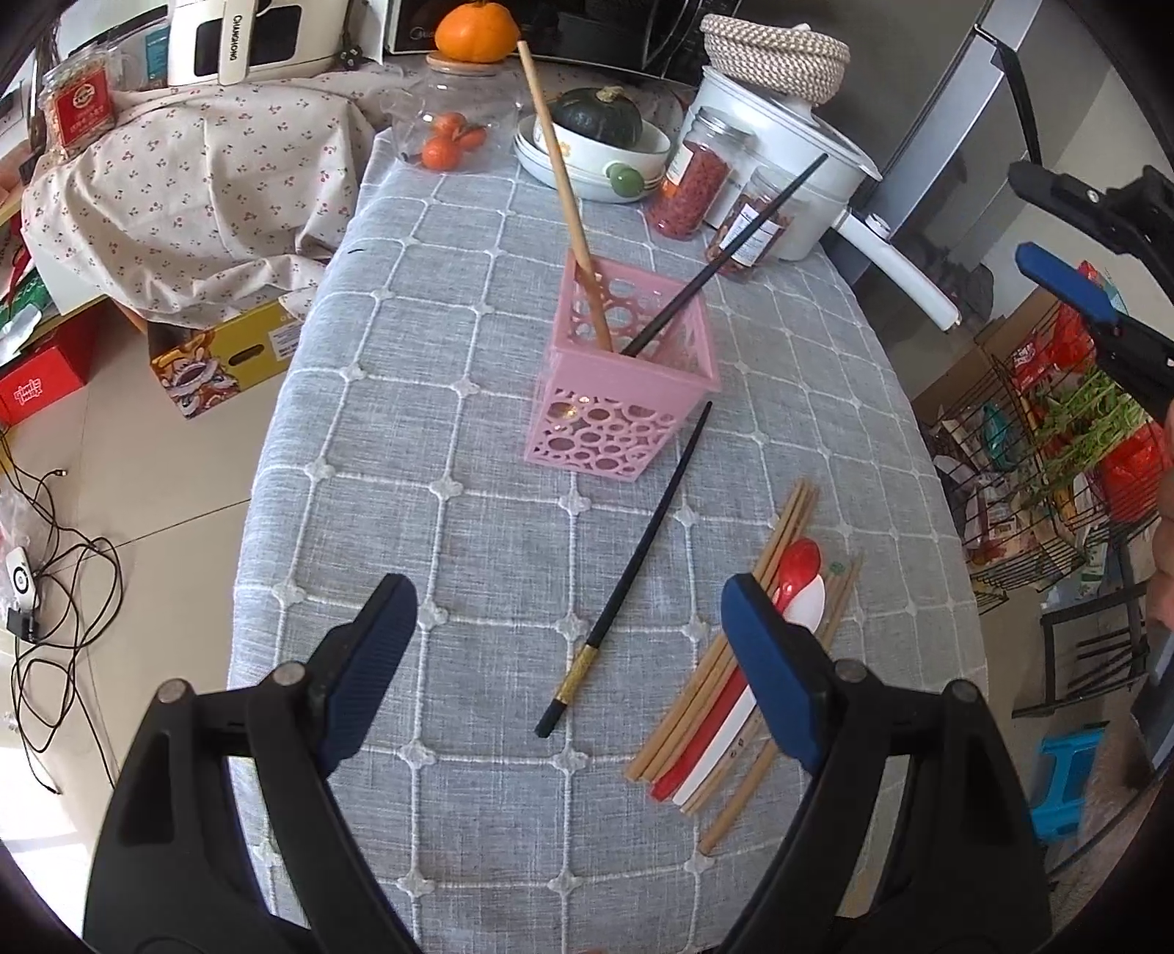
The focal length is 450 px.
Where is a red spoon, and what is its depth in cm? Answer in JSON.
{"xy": [800, 561], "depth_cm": 24.9}
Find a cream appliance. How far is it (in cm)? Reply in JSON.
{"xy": [792, 137], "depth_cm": 31.5}
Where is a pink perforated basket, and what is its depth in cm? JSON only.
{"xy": [605, 412], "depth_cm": 21.3}
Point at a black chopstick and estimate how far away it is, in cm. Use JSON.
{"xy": [588, 650], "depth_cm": 20.9}
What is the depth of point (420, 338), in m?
0.28
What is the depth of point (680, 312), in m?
0.23
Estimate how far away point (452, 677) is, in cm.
19.0
